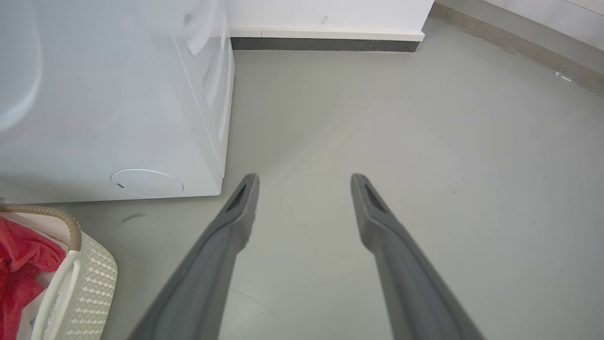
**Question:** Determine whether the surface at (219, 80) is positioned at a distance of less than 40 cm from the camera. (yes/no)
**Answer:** No.

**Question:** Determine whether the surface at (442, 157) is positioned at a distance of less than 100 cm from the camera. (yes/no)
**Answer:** Yes.

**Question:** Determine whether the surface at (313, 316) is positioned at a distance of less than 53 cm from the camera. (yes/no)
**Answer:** Yes.

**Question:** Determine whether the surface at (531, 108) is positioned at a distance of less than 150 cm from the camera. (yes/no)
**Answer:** Yes.

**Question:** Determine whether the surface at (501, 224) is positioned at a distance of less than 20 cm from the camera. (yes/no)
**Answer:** No.

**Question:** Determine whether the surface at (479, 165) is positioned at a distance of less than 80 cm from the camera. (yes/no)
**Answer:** Yes.

